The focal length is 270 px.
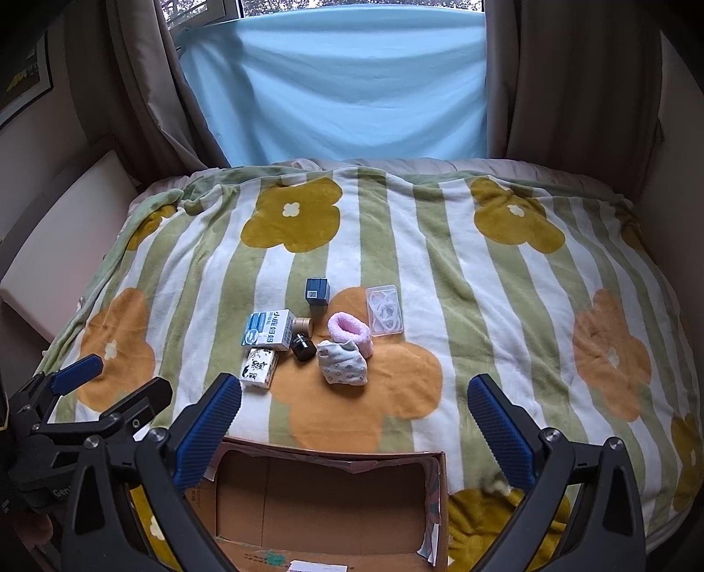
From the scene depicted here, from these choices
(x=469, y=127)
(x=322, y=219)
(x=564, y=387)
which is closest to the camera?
(x=564, y=387)

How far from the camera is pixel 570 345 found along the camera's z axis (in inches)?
14.24

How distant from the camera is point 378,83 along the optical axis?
717 mm

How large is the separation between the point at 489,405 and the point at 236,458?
38.1cm

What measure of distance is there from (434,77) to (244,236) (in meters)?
0.830

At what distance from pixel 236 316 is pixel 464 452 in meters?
0.449

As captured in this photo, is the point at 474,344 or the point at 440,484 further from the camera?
the point at 474,344

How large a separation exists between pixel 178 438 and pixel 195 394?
1.389 ft

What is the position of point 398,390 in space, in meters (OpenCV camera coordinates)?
(0.066, 0.129, 0.371)

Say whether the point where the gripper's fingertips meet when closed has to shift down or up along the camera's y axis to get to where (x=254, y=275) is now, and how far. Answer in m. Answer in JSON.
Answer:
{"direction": "up", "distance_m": 0.087}

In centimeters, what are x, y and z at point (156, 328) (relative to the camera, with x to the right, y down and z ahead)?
(-42.0, 6.0, 46.7)

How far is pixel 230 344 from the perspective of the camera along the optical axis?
0.455 metres

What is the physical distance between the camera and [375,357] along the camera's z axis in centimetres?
40.6

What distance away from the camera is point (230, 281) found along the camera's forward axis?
1.649 feet

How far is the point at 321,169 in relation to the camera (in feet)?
2.510

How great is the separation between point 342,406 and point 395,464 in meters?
0.115

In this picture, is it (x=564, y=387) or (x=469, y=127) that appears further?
(x=469, y=127)

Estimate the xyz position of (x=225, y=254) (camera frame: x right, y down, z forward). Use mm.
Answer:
(-282, -102, 546)

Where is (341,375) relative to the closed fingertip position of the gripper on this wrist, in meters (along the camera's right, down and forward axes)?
(-0.016, 0.068, 0.234)

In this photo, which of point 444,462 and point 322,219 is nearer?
point 444,462

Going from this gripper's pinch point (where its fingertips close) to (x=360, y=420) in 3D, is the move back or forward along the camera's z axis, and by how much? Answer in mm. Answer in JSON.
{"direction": "forward", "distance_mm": 225}

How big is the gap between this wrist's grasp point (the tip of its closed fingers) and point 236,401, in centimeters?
5.8

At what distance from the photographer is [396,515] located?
269 mm

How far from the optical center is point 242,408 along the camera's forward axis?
378mm

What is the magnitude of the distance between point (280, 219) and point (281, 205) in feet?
0.176

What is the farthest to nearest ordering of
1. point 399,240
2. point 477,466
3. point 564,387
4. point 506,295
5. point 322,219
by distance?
point 322,219, point 399,240, point 506,295, point 564,387, point 477,466

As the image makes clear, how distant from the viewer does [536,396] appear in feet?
1.092
